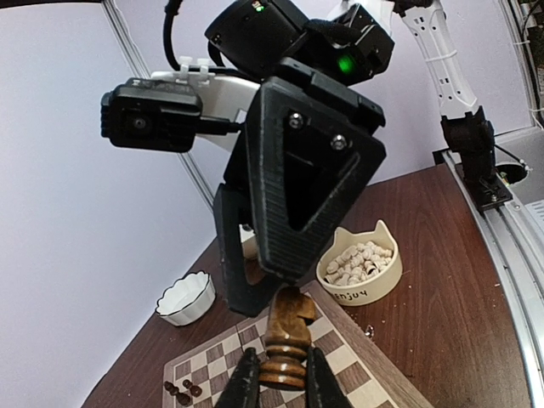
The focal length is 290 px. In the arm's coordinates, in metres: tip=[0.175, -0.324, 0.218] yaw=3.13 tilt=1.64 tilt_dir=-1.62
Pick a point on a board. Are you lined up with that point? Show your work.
Board: pixel (369, 378)
Spot straight below the gripper: (283, 360)
Gap right in the image ≈ 0.007 m
Gap up in the image ≈ 0.102 m (measured in the arm's xy plane; from this camera angle, the point appears below the landing spot)
Image right, in the arm's axes = (cos(yaw), sin(yaw)) = (cos(3.13), sin(3.13)) = (-1.000, 0.012)
Image up, in the arm's axes = (-sin(yaw), cos(yaw)) = (-0.012, -1.000)
Move = gap right * image right + gap up * image up = 0.007 * (-1.000, 0.012) + 0.102 * (-0.012, -1.000) = (-0.008, -0.102) m
Target = tip + move = (0.175, -0.324) + (-0.008, -0.102) = (0.167, -0.426) m
Distance to move = sqrt((-0.008)^2 + (-0.102)^2) = 0.102 m
Lined up (within 0.02 m)? 0.102 >= 0.02, so no
